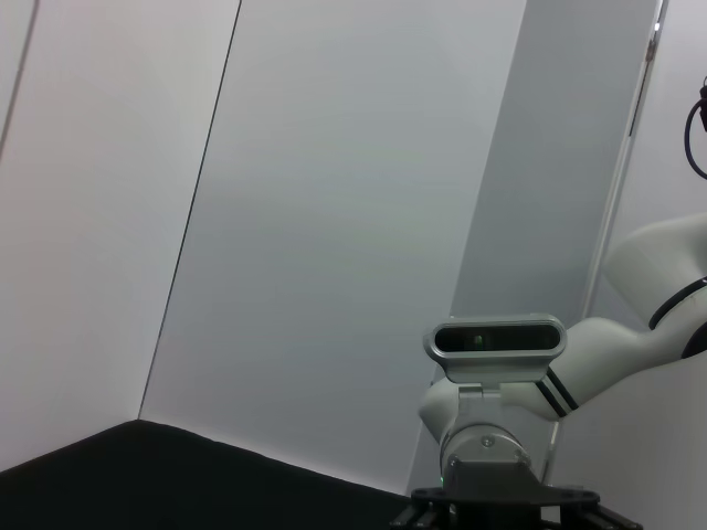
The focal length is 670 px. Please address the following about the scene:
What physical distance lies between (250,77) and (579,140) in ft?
1.509

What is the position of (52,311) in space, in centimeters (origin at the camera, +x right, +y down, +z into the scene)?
(-30.2, 4.5, 69.8)

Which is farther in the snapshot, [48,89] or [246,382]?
[246,382]

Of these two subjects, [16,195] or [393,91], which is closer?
[16,195]

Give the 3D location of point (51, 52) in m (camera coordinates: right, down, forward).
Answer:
(-0.261, -0.191, 0.602)

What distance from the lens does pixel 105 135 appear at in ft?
2.331

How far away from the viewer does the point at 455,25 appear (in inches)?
35.83

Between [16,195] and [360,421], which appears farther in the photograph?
[360,421]

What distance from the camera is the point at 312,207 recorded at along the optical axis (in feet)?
3.030

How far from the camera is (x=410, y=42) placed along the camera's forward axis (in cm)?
91.2

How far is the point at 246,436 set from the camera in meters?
0.933

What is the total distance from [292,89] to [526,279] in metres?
0.417

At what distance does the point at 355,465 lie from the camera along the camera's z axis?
3.040 ft

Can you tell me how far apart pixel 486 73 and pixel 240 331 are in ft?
1.597

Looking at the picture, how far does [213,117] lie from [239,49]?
0.099 meters

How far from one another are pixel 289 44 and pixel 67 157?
0.380 m

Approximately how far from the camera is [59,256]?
68.6 centimetres

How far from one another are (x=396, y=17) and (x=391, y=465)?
0.610 m

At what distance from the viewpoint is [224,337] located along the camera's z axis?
93.5cm

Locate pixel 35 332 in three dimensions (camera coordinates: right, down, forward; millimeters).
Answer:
(-310, 65, 679)

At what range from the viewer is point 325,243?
3.028 ft
